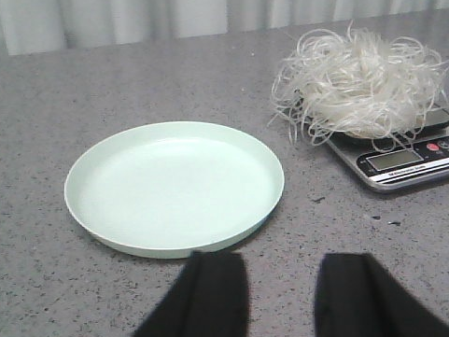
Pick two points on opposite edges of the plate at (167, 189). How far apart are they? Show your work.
Actual span ≈ 17.8 cm
Edge pixels: (64, 189), (282, 189)
Apparent span = 282 − 64 = 218 px
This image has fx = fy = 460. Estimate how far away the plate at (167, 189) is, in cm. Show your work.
Depth = focal length × actual span / apparent span = 460 × 17.8 / 218 = 37.6 cm
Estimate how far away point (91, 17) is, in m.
0.68
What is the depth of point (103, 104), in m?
0.54
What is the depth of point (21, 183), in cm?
41.0
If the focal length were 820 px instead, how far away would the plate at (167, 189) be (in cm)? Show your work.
Depth = focal length × actual span / apparent span = 820 × 17.8 / 218 = 67.0 cm
